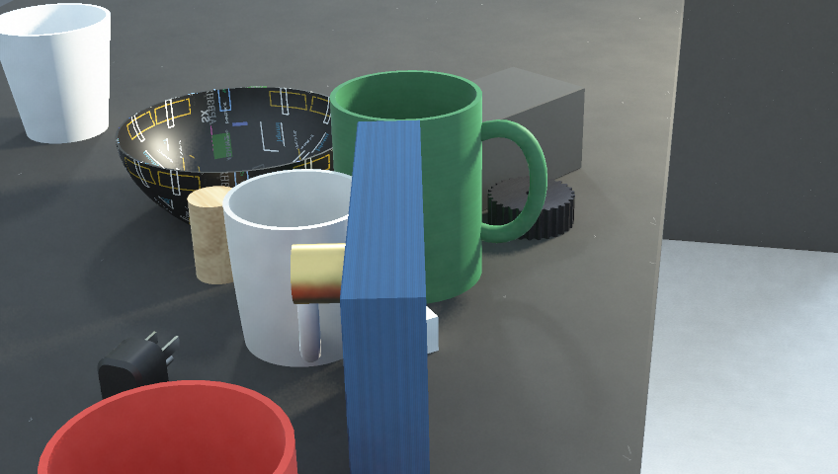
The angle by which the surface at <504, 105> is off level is 0 degrees.
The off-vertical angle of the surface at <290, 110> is 18 degrees.
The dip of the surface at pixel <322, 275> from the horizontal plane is 65 degrees.
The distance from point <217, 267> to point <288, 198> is 7.5 centimetres.
